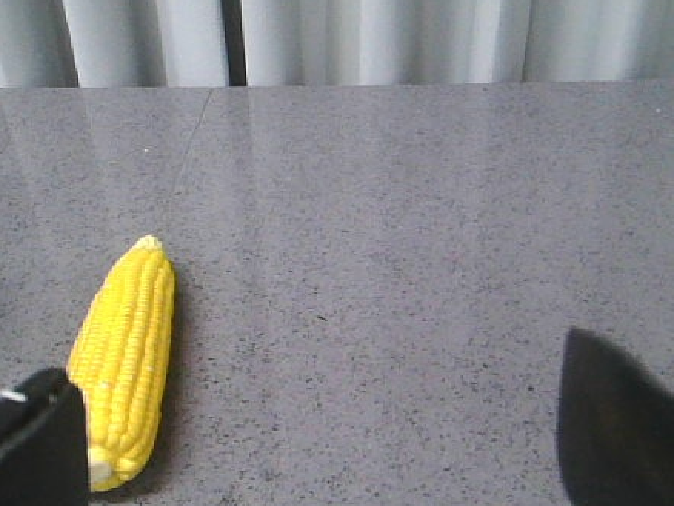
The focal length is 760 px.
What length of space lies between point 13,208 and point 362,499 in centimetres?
36.2

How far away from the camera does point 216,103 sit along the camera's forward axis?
28.44 inches

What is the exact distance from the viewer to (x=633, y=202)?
0.57m

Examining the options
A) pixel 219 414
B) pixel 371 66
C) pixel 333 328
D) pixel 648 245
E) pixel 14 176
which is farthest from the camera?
pixel 371 66

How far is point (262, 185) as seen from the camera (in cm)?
59.3

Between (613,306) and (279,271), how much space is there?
8.20 inches

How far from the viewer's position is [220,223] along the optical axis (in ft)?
1.80

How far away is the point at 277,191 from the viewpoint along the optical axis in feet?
1.92

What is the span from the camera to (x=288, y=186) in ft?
1.94

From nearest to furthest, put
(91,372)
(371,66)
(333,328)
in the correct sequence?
(91,372), (333,328), (371,66)

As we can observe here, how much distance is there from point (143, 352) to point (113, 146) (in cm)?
32.1

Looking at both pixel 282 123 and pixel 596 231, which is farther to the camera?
pixel 282 123

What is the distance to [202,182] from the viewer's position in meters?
0.60

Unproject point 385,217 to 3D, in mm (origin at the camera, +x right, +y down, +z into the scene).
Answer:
(35, -26, 553)

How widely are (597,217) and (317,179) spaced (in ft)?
0.69

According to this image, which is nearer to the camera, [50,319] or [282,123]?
[50,319]

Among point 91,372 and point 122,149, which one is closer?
point 91,372

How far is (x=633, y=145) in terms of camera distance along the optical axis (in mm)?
640

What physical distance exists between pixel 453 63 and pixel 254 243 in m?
0.34

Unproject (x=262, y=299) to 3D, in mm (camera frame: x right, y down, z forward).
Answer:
(-47, 29, 478)

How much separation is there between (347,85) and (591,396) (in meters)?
0.67

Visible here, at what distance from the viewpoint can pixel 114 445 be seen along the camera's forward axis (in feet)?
1.11

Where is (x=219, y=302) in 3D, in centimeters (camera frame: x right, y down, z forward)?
(-7.4, 3.1, 47.6)
